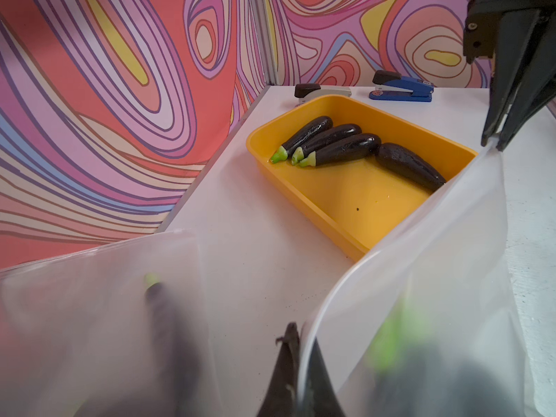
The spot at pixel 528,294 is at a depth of 25.9 cm.
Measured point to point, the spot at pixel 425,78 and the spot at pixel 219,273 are 73.4 cm apart.
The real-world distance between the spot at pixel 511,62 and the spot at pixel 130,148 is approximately 47.6 cm.
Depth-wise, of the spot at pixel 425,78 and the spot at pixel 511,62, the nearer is the spot at pixel 511,62.
